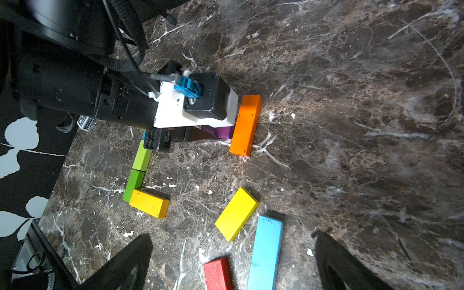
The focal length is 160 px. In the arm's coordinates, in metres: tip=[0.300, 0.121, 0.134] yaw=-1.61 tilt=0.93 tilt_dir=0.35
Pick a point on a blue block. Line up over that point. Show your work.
Blue block: pixel (266, 250)
Spot straight below the gripper: (274, 230)
Offset right in the picture ≈ -0.012 m
Offset up in the picture ≈ -0.021 m
Picture right, in the arm's axes = (cos(yaw), sin(yaw)) = (cos(-1.61), sin(-1.61)) = (-0.039, -0.999)
Picture up, in the arm's axes = (-sin(yaw), cos(yaw)) = (0.999, -0.039)
Move = offset right × picture right + offset up × picture up = -0.012 × (-0.039, -0.999) + (-0.021) × (0.999, -0.039) = (-0.021, 0.013) m
New position = tip + move = (0.300, 0.121) + (-0.021, 0.013) = (0.279, 0.134) m
Distance to move = √((-0.021)² + 0.013²) = 0.025 m
Lined up to begin with (within 0.02 m)? 0.025 ≥ 0.02, so no
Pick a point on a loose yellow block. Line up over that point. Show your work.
Loose yellow block: pixel (235, 214)
Spot straight below the gripper: (274, 230)
Offset right in the picture ≈ -0.050 m
Offset up in the picture ≈ 0.015 m
Picture right, in the arm's axes = (cos(yaw), sin(yaw)) = (cos(-1.61), sin(-1.61)) = (-0.039, -0.999)
Picture up, in the arm's axes = (-sin(yaw), cos(yaw)) = (0.999, -0.039)
Move = offset right × picture right + offset up × picture up = -0.050 × (-0.039, -0.999) + 0.015 × (0.999, -0.039) = (0.017, 0.049) m
New position = tip + move = (0.300, 0.121) + (0.017, 0.049) = (0.317, 0.170) m
Distance to move = √(0.017² + 0.049²) = 0.052 m
Lined up to begin with (within 0.02 m)? 0.052 ≥ 0.02, so no
